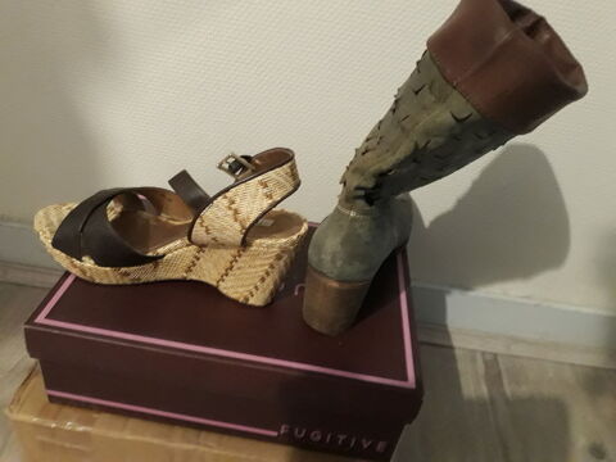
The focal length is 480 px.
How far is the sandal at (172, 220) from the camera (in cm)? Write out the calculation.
Edges: (33, 227), (300, 184)
True span: about 23.5 cm
Span in pixels = sqrt((300 - 33)^2 + (227 - 184)^2) = 270 px
Distance from the camera = focal length * true span / span in pixels = 480 * 23.5 / 270 = 41.8 cm
